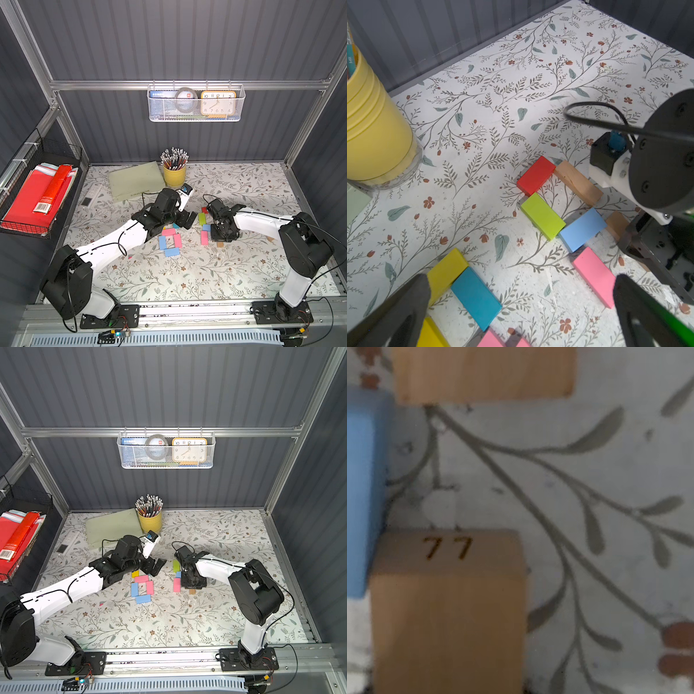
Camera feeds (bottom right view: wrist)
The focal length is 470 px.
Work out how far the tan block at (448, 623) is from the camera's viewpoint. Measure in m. 0.077
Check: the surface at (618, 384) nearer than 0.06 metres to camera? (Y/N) N
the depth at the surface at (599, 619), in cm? 9.6
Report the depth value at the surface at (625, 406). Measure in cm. 8.0
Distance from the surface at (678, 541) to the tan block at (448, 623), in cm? 4.4
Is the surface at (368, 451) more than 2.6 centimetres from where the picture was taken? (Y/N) Y
